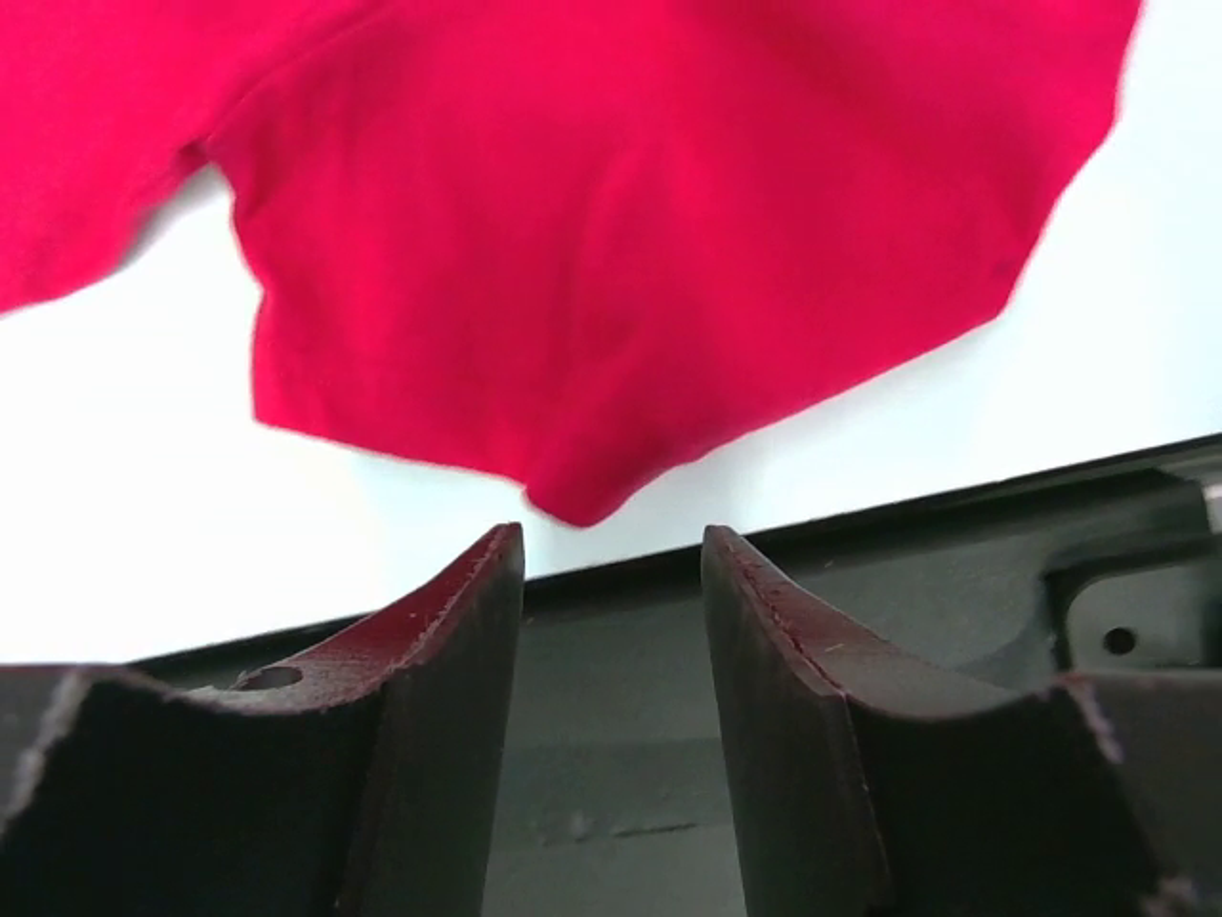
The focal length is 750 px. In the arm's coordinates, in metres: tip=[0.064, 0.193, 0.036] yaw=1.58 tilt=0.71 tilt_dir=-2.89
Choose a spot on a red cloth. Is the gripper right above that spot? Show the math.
Red cloth: pixel (566, 243)
Where the gripper would land: (640, 510)
Error right in the picture: about -0.016 m
Error up in the picture: about 0.061 m
Picture right, in the arm's axes = (cos(yaw), sin(yaw)) = (cos(1.58), sin(1.58)) = (-0.009, 1.000)
Picture up, in the arm's axes = (-sin(yaw), cos(yaw)) = (-1.000, -0.009)
Move = error right * picture right + error up * picture up = -0.016 * (-0.009, 1.000) + 0.061 * (-1.000, -0.009) = (-0.061, -0.017) m
Goal = tip + move = (0.064, 0.193) + (-0.061, -0.017) = (0.003, 0.176) m
Length of the move = sqrt((-0.061)^2 + (-0.017)^2) = 0.063 m
Lined up (within 0.02 m)? 0.063 >= 0.02, so no
